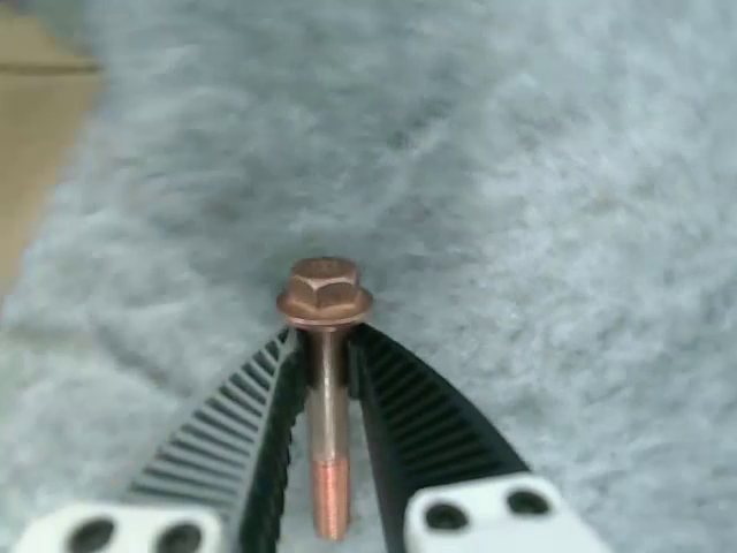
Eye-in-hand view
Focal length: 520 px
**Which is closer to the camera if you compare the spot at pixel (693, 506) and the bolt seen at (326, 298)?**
bolt seen at (326, 298)

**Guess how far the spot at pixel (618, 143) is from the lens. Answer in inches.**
4.6

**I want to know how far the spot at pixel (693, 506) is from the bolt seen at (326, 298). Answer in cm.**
12.8

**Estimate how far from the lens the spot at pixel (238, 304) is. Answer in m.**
0.128

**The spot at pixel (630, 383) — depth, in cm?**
13.6

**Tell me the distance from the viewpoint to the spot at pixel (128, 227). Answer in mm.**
123

